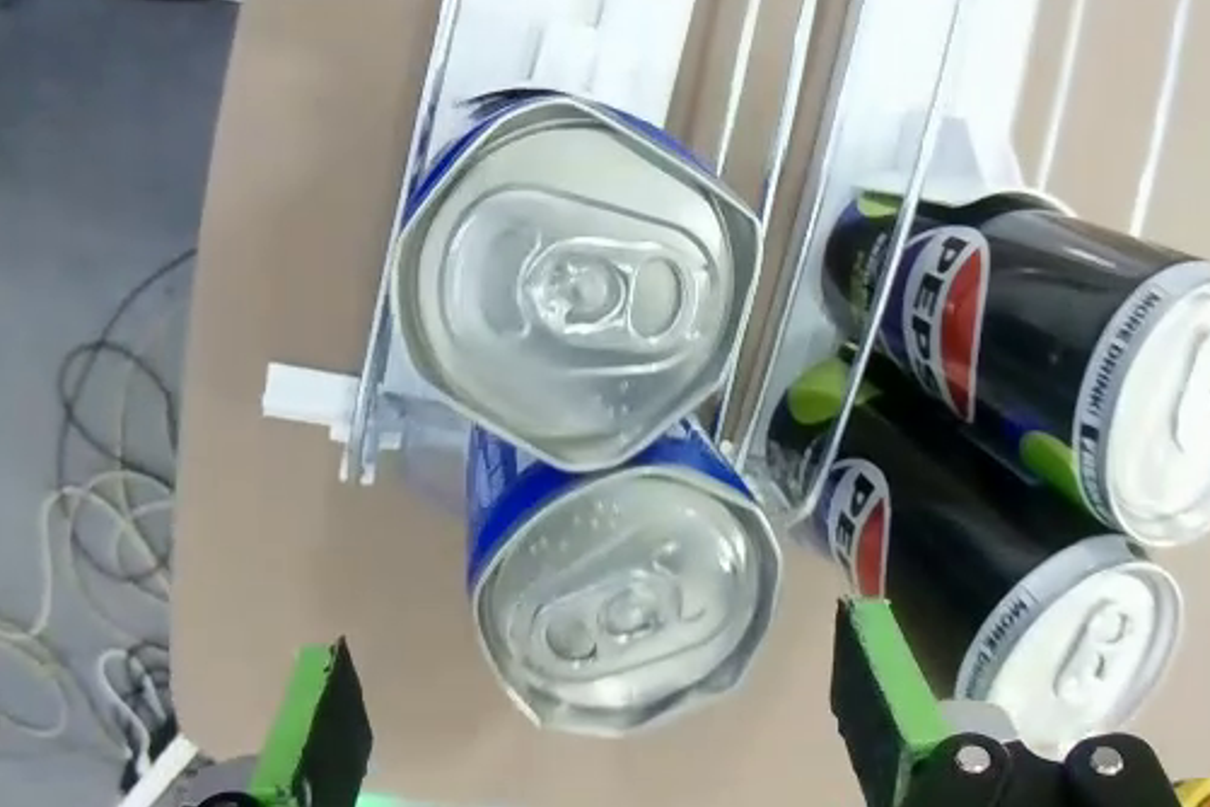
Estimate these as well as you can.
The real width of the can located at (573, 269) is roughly 5.1 cm.
